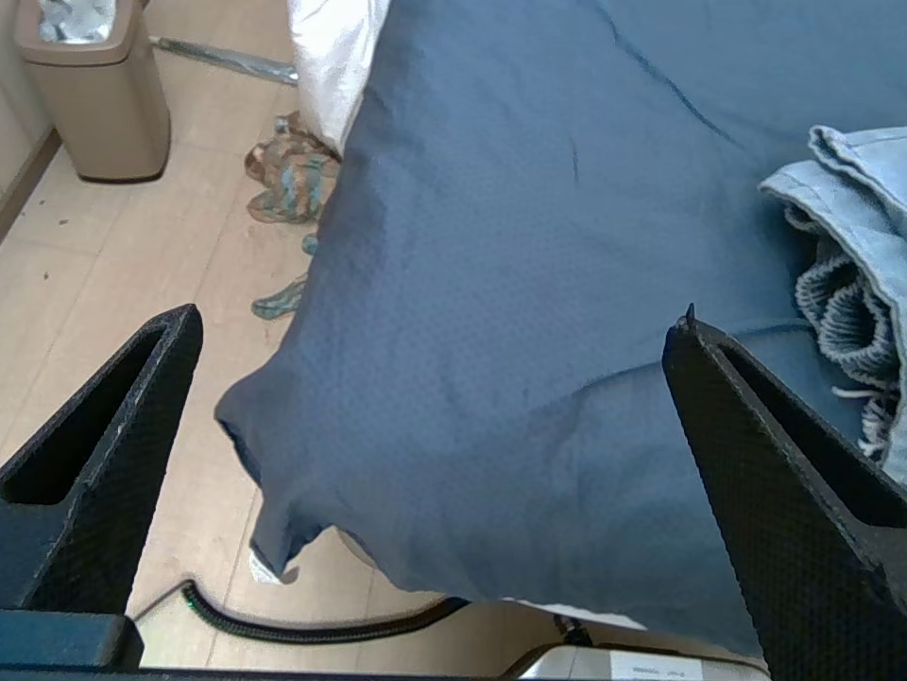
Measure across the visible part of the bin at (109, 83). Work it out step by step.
True size ~ 19.7 cm
Opposite edges: (45, 100), (157, 71)
Size in the image = sqrt((157 - 45)**2 + (100 - 71)**2) = 116 px
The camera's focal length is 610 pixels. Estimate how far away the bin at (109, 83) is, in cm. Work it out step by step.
Depth = focal length * true size / size in the image = 610 * 19.7 / 116 = 103.6 cm
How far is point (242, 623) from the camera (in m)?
0.881
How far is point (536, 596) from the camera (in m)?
0.428
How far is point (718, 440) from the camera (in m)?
0.104
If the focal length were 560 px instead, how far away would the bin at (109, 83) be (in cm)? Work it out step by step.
Depth = focal length * true size / size in the image = 560 * 19.7 / 116 = 95.1 cm
